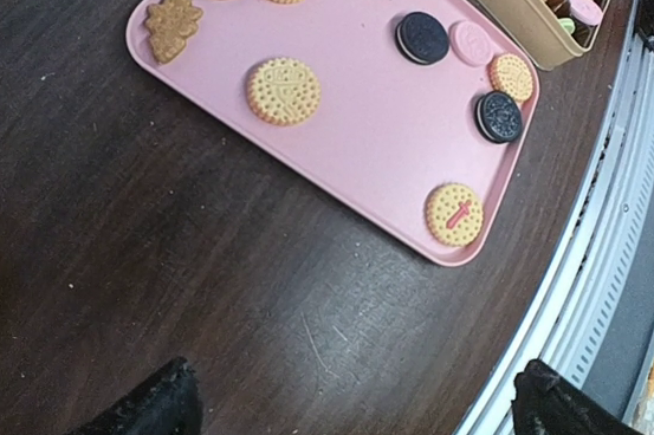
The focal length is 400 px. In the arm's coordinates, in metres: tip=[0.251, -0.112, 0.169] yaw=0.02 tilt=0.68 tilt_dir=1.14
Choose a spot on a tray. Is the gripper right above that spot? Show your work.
Tray: pixel (392, 134)
Going straight down, the gripper lands at: (273, 306)
Gap right in the image ≈ 0.083 m
Gap up in the image ≈ 0.123 m
Image right, in the arm's axes = (cos(yaw), sin(yaw)) = (cos(0.02), sin(0.02)) = (1.000, 0.020)
Image up, in the arm's axes = (-sin(yaw), cos(yaw)) = (-0.020, 1.000)
Move = gap right * image right + gap up * image up = 0.083 * (1.000, 0.020) + 0.123 * (-0.020, 1.000) = (0.081, 0.125) m
New position = tip + move = (0.251, -0.112) + (0.081, 0.125) = (0.332, 0.013) m
Distance to move = sqrt(0.081^2 + 0.125^2) = 0.149 m
Lined up (within 0.02 m)? 0.149 >= 0.02, so no
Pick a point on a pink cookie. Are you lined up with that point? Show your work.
Pink cookie: pixel (470, 41)
Going straight down, the gripper lands at: (273, 306)
Gap right in the image ≈ 0.159 m
Gap up in the image ≈ 0.217 m
Image right, in the arm's axes = (cos(yaw), sin(yaw)) = (cos(0.02), sin(0.02)) = (1.000, 0.020)
Image up, in the arm's axes = (-sin(yaw), cos(yaw)) = (-0.020, 1.000)
Move = gap right * image right + gap up * image up = 0.159 * (1.000, 0.020) + 0.217 * (-0.020, 1.000) = (0.155, 0.220) m
New position = tip + move = (0.251, -0.112) + (0.155, 0.220) = (0.406, 0.108) m
Distance to move = sqrt(0.155^2 + 0.220^2) = 0.269 m
Lined up (within 0.02 m)? 0.269 >= 0.02, so no
